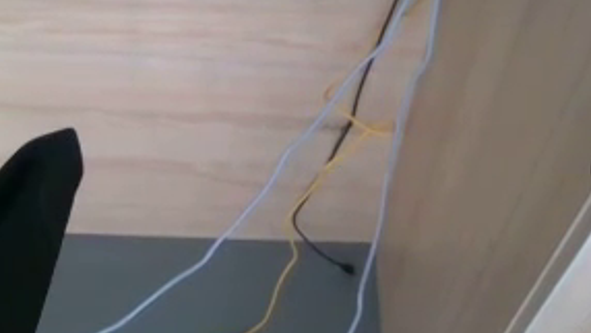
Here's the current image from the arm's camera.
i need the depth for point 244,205 1209 mm
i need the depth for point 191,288 1209 mm
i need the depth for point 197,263 1241 mm
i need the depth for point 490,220 683 mm
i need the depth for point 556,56 551 mm
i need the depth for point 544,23 575 mm
